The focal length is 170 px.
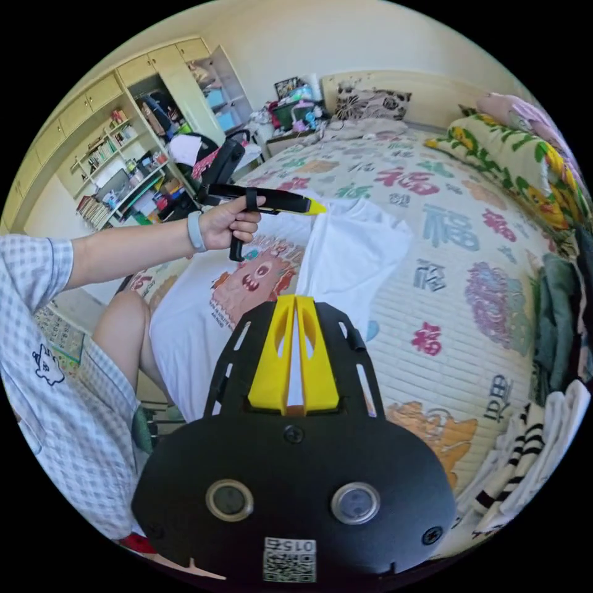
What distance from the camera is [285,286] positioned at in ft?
0.901

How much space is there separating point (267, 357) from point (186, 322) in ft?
1.053

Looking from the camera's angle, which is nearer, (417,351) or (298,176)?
(417,351)

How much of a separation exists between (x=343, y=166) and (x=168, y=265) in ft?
2.231

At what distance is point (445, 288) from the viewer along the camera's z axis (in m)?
0.194

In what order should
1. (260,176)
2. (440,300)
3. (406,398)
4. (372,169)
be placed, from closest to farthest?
(406,398) < (440,300) < (372,169) < (260,176)

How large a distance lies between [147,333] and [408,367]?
0.584 metres

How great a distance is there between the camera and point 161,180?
1288 millimetres

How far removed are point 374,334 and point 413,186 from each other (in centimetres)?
40.9

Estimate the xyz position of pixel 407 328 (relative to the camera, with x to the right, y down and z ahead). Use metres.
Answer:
(0.137, 0.034, 0.189)

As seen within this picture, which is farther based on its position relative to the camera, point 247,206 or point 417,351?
point 247,206

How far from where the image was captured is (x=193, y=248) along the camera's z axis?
256mm

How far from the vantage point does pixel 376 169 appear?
410 millimetres

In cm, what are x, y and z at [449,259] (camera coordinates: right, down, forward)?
(24.4, -6.7, 21.0)

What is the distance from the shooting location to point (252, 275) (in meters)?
0.313

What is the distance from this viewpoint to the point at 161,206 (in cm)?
148.9

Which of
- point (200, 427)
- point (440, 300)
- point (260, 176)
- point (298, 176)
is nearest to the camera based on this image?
point (200, 427)

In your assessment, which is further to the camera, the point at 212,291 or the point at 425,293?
the point at 212,291

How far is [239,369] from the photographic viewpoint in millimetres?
70

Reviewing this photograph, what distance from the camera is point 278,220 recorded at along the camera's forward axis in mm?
386

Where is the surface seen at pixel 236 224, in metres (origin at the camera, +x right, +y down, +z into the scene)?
(-0.093, -0.117, 0.241)

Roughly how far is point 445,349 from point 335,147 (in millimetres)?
932

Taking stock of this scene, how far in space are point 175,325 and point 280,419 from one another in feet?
1.234
